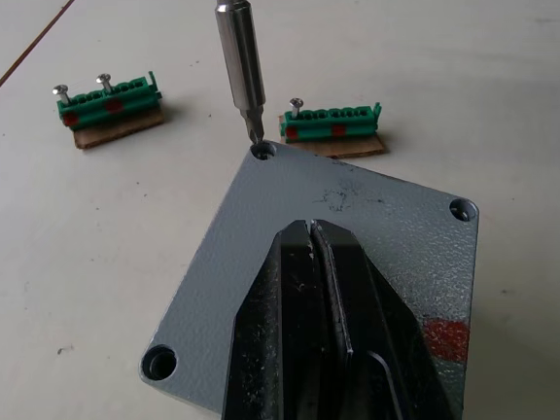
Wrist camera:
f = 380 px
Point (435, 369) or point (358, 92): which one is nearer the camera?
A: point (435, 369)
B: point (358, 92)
A
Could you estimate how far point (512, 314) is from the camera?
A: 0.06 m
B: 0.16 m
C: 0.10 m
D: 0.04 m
B
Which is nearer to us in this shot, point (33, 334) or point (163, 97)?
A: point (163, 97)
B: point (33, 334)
B
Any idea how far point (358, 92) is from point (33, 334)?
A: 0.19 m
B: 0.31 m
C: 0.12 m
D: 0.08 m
A
